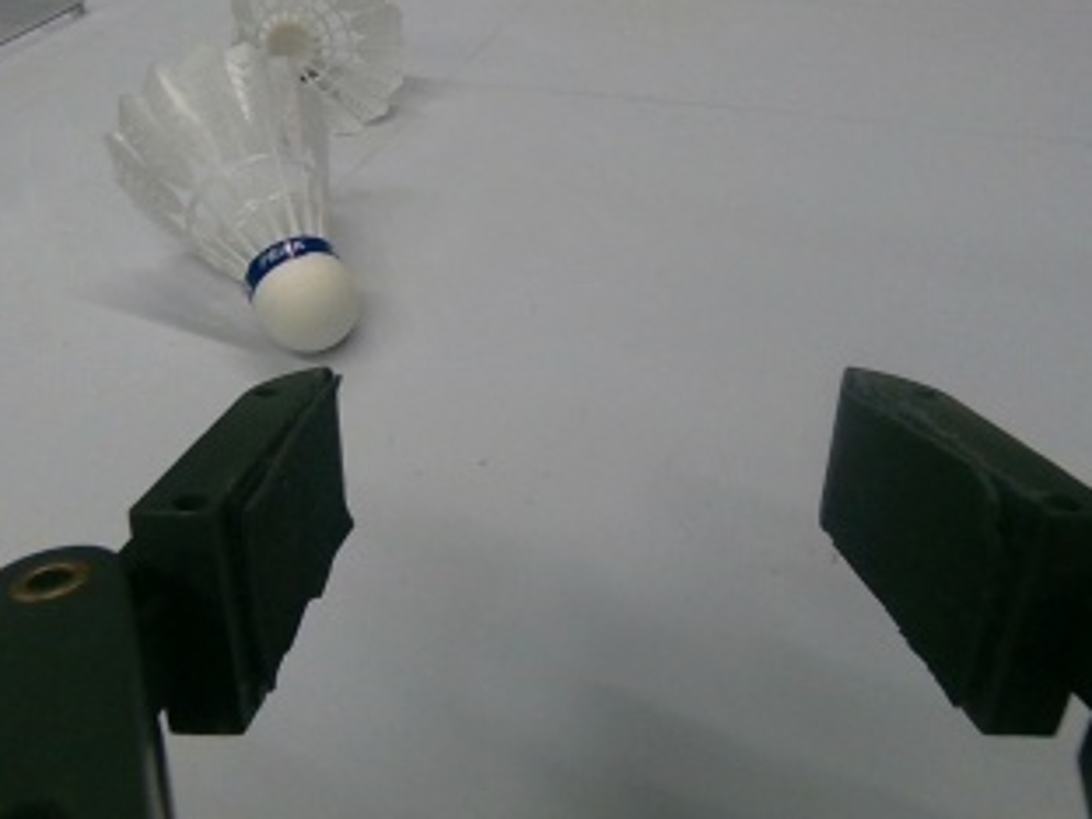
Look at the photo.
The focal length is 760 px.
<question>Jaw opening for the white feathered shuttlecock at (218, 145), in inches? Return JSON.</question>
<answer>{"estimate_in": 2.7}</answer>
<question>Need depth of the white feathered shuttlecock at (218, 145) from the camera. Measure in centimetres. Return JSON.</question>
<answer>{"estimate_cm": 19.3}</answer>
